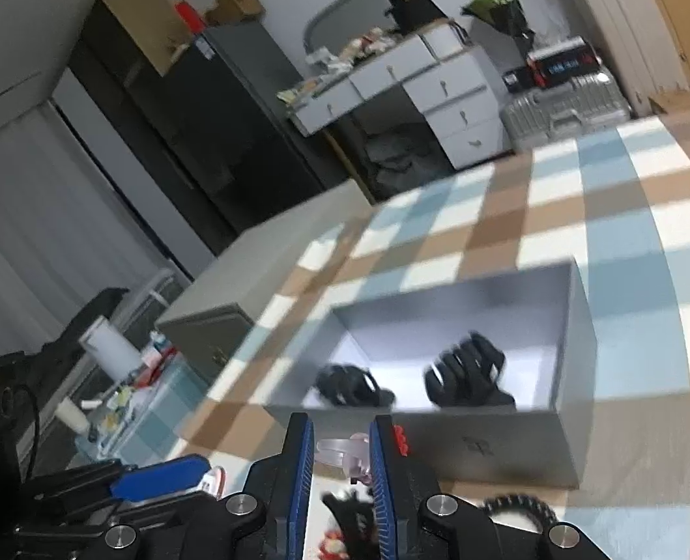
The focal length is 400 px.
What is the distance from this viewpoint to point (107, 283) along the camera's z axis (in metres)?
2.982

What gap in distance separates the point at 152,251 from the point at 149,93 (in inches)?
58.33

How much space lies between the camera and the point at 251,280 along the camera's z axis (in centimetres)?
59.2

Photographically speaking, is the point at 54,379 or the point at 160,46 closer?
the point at 54,379

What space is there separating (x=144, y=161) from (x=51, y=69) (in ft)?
3.996

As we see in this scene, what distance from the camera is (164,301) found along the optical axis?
1.739m

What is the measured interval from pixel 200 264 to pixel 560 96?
2.844m

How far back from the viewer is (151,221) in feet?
10.067

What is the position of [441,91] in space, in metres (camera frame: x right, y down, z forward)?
(0.407, -0.815, 1.555)

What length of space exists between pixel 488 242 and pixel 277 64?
2.176 m

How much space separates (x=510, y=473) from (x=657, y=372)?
99 mm

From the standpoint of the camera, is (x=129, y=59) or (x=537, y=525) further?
(x=129, y=59)

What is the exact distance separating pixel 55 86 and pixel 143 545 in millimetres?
3847

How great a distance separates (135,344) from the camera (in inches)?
61.80

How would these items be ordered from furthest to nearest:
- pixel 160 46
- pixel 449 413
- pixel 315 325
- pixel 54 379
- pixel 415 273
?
pixel 160 46
pixel 54 379
pixel 315 325
pixel 415 273
pixel 449 413

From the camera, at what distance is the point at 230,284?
2.186ft

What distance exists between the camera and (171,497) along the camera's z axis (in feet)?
0.475

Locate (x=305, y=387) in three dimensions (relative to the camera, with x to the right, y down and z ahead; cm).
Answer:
(-2.7, 7.3, 26.9)

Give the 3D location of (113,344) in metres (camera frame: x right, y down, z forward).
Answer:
(-0.772, 0.198, 1.166)

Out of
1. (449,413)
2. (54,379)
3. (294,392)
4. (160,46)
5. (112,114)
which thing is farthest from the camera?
(112,114)

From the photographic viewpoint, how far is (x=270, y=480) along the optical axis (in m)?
0.083

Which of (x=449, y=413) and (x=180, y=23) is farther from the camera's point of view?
(x=180, y=23)

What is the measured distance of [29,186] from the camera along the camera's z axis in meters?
2.585
